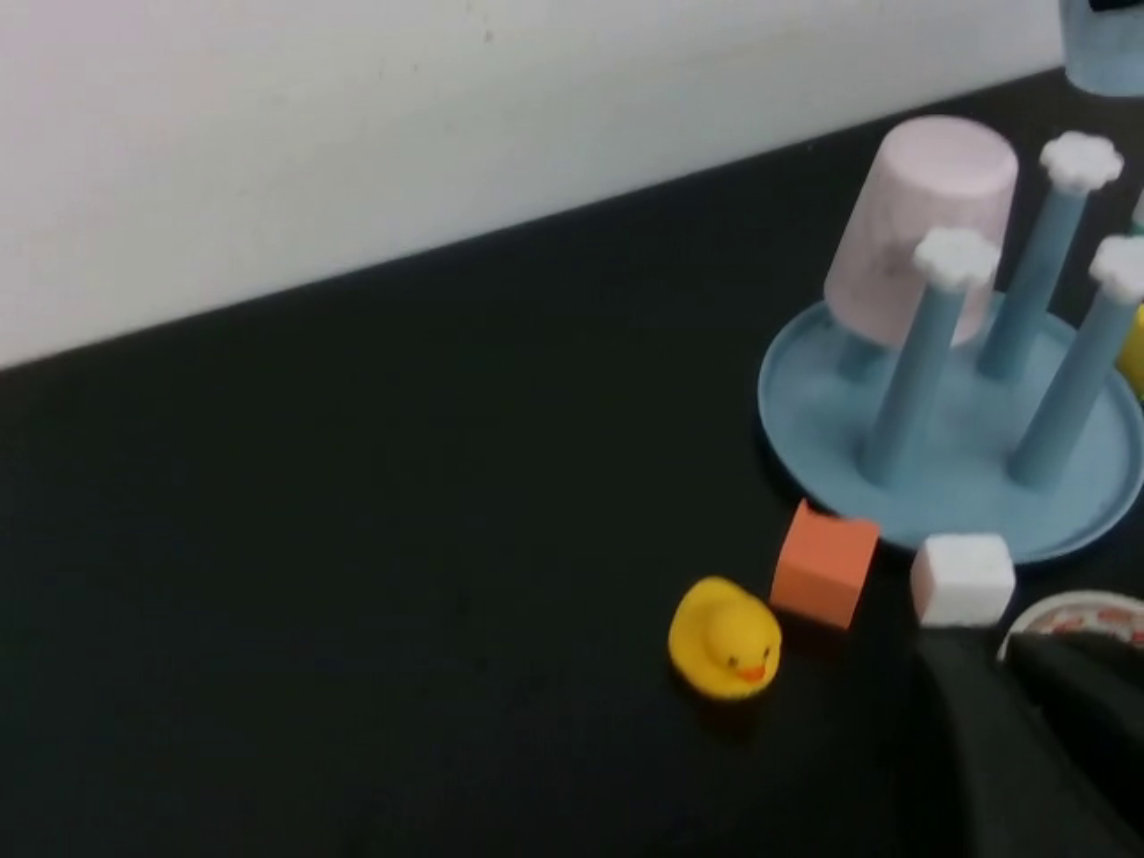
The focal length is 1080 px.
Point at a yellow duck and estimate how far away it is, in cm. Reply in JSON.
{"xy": [724, 639], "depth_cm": 45.2}
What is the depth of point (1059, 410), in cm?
52.5
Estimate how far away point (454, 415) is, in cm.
58.9
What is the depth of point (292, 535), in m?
0.529
